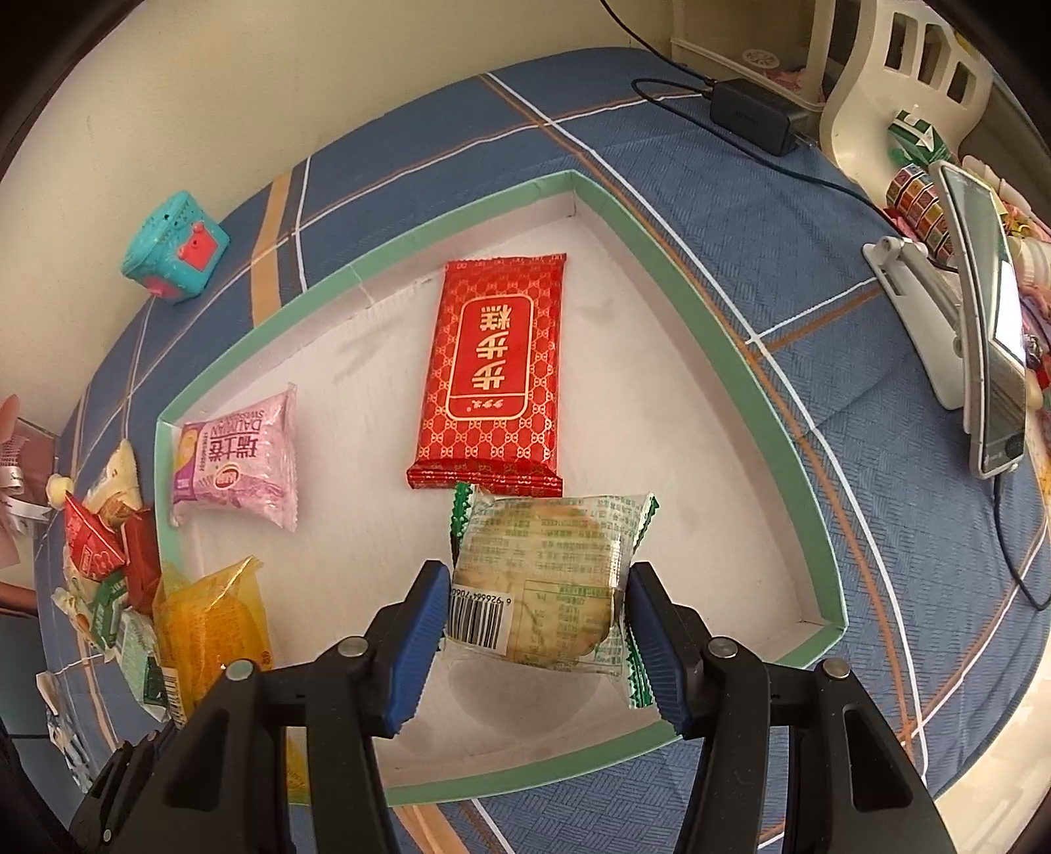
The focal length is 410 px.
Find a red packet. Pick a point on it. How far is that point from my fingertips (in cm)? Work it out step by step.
Where the fingertips would meet: pixel (535, 574), depth ~ 12.9 cm
Red packet: pixel (491, 395), depth ~ 15.3 cm
Forward = object depth - fingertip depth = 15.3 - 12.9 = 2.4 cm
Right of the fingertips ~ -1.7 cm
Down from the fingertips ~ -6.2 cm
Straight-line distance = sqrt(forward**2 + right**2 + down**2) = sqrt(2.4**2 + (-1.7)**2 + (-6.2)**2) = 6.9 cm
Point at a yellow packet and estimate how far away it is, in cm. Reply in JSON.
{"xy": [209, 624], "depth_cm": 10.6}
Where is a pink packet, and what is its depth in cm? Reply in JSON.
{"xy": [238, 458], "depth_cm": 14.5}
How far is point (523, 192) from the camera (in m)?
0.165
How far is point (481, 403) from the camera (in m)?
0.153
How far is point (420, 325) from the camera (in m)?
0.183
